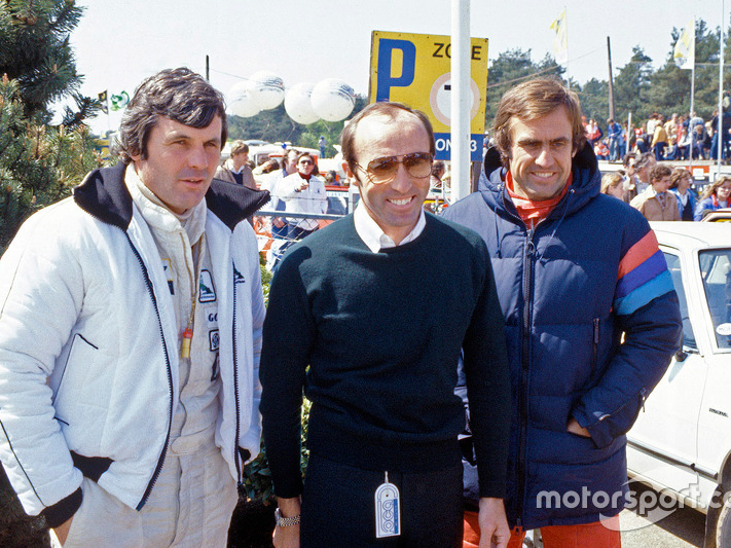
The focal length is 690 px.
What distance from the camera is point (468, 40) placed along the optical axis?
14.6 feet

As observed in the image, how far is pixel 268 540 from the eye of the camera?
12.7 ft

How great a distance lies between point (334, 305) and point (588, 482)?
1.08 metres

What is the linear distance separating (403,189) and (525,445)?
0.98m

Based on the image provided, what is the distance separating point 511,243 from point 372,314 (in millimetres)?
665

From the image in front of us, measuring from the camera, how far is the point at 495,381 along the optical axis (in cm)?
214

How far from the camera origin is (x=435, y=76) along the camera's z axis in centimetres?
479

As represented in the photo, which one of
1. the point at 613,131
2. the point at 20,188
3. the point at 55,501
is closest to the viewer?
the point at 55,501

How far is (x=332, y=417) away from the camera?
78.9 inches

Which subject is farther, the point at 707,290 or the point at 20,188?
the point at 707,290

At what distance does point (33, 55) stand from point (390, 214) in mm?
1832

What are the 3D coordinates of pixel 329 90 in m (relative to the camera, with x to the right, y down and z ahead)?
(-1.18, -6.03, 22.76)

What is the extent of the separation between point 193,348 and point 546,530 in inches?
54.3

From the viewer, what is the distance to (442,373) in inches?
78.6

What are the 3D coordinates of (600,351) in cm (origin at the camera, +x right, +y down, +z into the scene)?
(79, 26, 232)

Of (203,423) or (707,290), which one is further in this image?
(707,290)

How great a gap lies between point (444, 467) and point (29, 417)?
3.74 ft

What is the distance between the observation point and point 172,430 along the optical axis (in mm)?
2001

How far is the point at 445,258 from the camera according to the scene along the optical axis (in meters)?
2.06

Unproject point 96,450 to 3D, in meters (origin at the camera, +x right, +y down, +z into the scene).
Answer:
(-0.73, 0.48, 1.87)

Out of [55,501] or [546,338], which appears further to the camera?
[546,338]

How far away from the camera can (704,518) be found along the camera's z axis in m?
4.45

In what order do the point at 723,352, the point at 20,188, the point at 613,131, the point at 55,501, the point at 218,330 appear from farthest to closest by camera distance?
the point at 613,131, the point at 723,352, the point at 20,188, the point at 218,330, the point at 55,501
